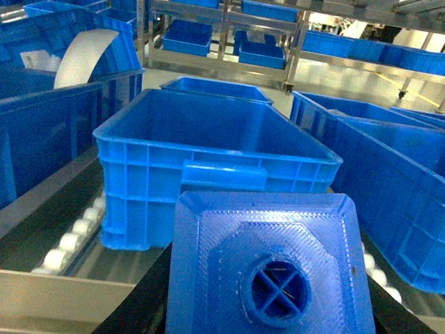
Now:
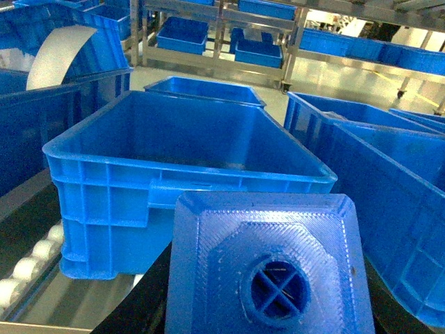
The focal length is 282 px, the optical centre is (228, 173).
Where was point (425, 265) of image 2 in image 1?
[420, 238]
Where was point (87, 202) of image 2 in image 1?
[128, 180]
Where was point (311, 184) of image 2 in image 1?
[320, 165]
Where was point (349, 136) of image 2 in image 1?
[352, 129]
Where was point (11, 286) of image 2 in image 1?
[60, 254]
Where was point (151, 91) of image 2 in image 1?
[166, 89]
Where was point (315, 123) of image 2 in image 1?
[319, 119]
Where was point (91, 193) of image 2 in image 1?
[132, 172]
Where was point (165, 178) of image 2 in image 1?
[196, 159]
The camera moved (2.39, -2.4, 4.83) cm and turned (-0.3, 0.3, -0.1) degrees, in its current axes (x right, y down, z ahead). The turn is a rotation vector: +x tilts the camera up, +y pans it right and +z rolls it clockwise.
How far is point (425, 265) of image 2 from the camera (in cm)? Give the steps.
Match in image 1: (420, 238)
Lens distortion: small
Corrected for the turn = (420, 238) rotated by (0.3, -0.3, 0.1) degrees = (418, 237)
Disparity in y = 237 - 265 = -28 px
Pixels from centre = 237 - 173 = 64 px
Depth = (focal length * move down - pixels from centre * move ahead) / disparity = (282 * (-2.4) - 64 * 4.83) / (-28) = (-676.8 - 309.12) / (-28) = -985.92 / (-28) = 35.2 cm
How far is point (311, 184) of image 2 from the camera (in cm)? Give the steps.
Match in image 1: (320, 165)
Lens distortion: small
Corrected for the turn = (320, 165) rotated by (0.3, -0.3, 0.1) degrees = (318, 164)
Disparity in y = 164 - 184 = -20 px
Pixels from centre = 164 - 173 = -9 px
Depth = (focal length * move down - pixels from centre * move ahead) / disparity = (282 * (-2.4) - (-9) * 4.83) / (-20) = (-676.8 - (-43.47)) / (-20) = -633.33 / (-20) = 31.7 cm
